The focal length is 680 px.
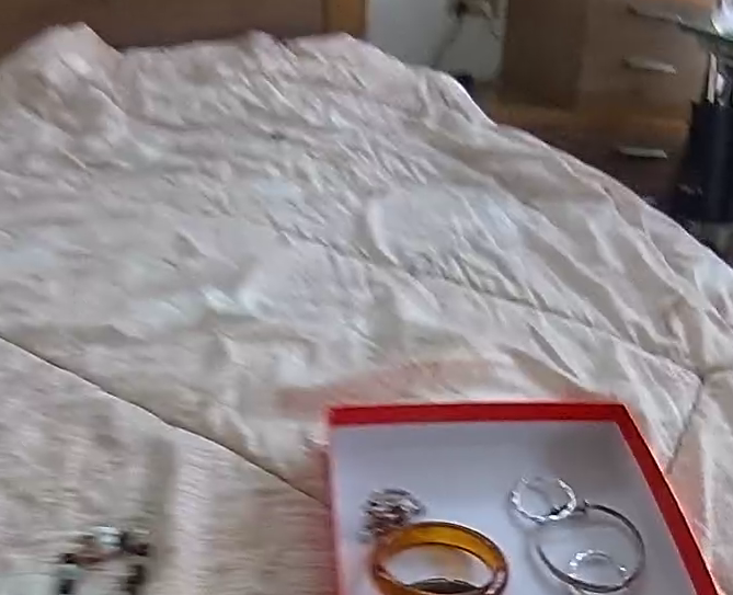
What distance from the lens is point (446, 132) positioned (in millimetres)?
1081

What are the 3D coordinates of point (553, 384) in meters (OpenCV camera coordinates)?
(0.141, 0.061, 0.493)

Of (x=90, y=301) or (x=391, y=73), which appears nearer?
(x=90, y=301)

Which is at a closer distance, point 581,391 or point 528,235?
point 581,391

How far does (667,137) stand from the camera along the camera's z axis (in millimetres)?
1841

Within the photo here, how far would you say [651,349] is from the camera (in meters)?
0.554

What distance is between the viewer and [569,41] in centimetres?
168.9

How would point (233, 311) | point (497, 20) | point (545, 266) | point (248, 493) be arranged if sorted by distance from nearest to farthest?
point (248, 493) < point (233, 311) < point (545, 266) < point (497, 20)

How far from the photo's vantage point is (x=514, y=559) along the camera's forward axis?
36.2cm

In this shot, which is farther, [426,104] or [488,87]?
[488,87]

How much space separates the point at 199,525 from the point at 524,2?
74.02 inches

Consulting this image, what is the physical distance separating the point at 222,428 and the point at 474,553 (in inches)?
7.26

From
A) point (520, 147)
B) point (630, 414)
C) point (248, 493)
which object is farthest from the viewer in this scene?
point (520, 147)

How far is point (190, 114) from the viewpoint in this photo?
3.671 ft

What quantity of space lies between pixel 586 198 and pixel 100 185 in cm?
63.3

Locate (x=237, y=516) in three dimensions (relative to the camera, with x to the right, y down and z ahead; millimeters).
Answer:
(-76, 126, 374)

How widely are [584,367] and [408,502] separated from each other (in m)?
0.213

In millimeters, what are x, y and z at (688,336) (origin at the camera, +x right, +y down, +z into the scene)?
(289, 21, 562)

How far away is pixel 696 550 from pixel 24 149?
1.096 metres

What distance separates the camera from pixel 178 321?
1.843ft

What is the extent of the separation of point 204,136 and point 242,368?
63.4 cm

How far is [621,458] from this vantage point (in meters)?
0.428

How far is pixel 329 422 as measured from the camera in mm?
405
